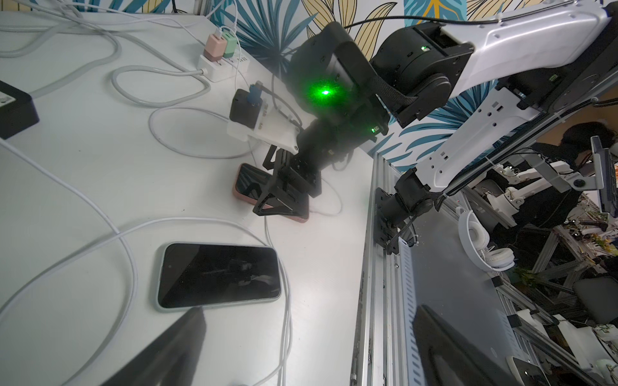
[request] How far away from the fingertips is the green-cased phone (millimeters)?
[reply] approximately 221 mm
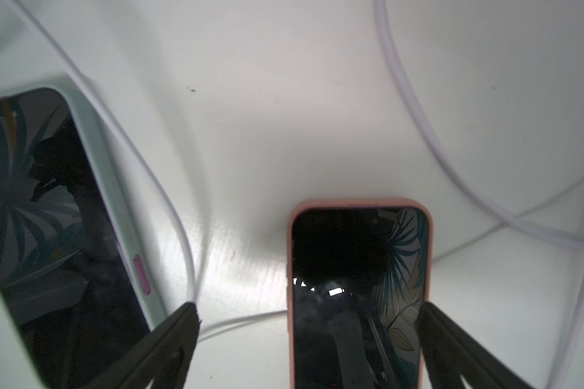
[request] How far away from the fingertips is the pink phone (millimeters)?
[reply] approximately 39 mm
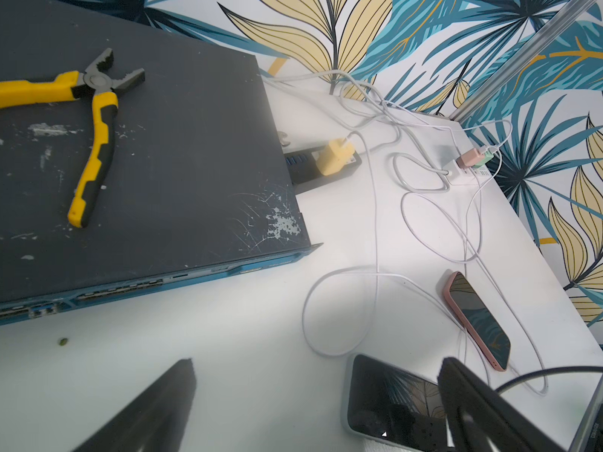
[request] How far away from the fingertips is the pink-cased phone (millimeters)?
[reply] approximately 445 mm
